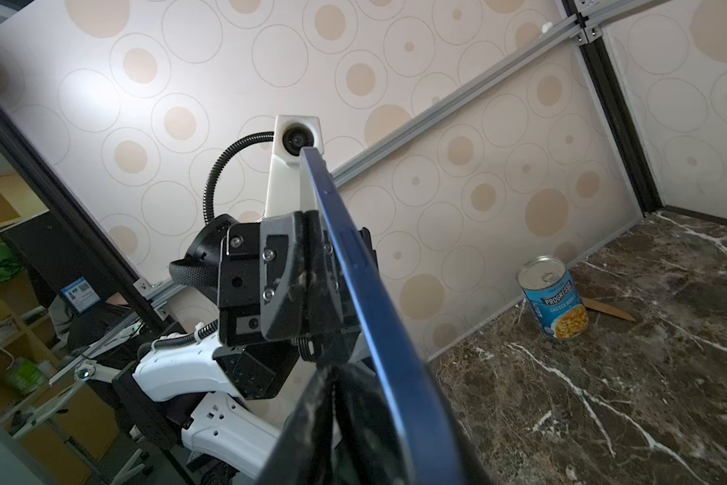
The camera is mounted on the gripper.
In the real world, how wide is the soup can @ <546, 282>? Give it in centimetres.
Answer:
Approx. 7.8 centimetres.
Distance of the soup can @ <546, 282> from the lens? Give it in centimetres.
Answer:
Approx. 55.6 centimetres.
